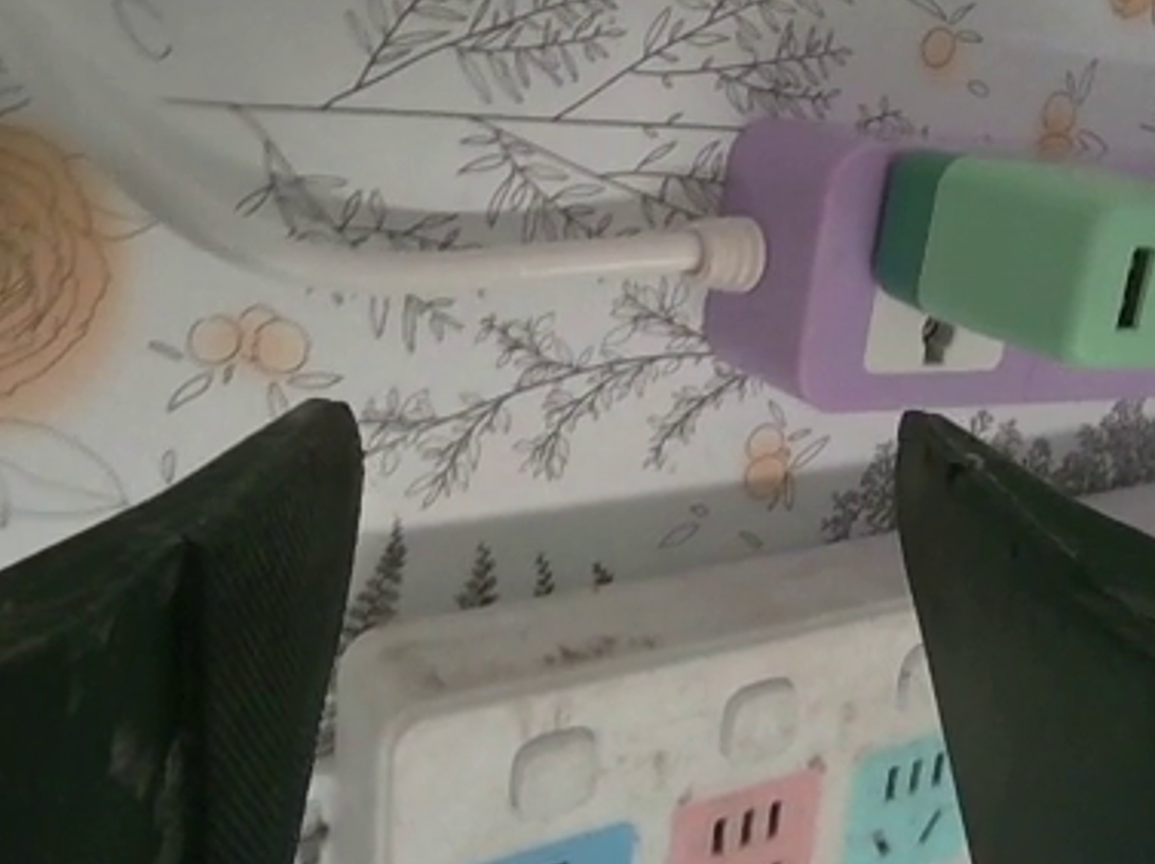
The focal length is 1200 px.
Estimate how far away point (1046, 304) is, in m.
0.174
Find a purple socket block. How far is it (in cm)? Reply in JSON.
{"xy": [804, 182], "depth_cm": 20.8}
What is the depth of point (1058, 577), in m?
0.091
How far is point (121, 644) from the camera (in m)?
0.079
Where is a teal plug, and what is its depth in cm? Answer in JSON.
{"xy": [1092, 268], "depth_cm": 16.9}
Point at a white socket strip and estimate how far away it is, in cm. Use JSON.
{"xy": [513, 727], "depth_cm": 19.7}
